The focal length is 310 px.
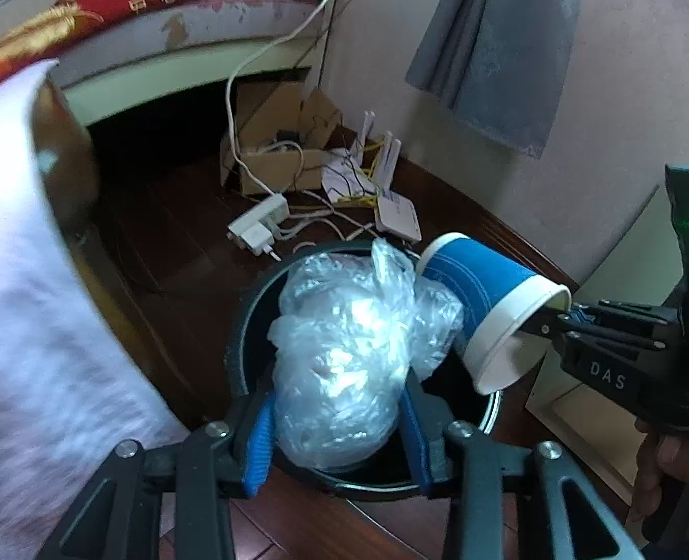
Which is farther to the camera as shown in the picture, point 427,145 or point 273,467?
point 427,145

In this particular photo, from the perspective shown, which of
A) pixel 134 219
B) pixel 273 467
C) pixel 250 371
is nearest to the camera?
pixel 250 371

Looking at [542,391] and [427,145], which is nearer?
[542,391]

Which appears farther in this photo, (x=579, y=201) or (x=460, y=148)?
(x=460, y=148)

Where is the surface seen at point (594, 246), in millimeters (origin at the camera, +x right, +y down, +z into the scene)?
(603, -88, 571)

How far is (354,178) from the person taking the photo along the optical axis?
777 mm

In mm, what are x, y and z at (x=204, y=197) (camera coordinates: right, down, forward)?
(-342, -205, 693)

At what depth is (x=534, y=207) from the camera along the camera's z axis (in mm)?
647

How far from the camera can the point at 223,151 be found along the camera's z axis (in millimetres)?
742

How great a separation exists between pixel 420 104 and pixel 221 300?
2.177 feet

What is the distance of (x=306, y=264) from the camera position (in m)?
0.130

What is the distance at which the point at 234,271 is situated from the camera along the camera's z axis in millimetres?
577

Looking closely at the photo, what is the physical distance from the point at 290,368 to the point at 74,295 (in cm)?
7.4

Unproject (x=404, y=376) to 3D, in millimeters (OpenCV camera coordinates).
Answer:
(21, 34, 105)

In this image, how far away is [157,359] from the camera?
35.5cm

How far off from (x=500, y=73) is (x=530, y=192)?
1.104ft

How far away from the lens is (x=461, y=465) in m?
0.061

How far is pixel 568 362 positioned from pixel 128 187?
37.08 inches

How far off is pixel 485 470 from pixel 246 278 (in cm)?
56.1

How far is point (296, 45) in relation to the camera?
662mm

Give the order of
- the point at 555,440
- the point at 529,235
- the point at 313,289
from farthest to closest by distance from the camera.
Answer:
the point at 529,235 → the point at 555,440 → the point at 313,289

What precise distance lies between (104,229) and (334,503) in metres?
0.743

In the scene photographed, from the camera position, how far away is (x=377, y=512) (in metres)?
0.357
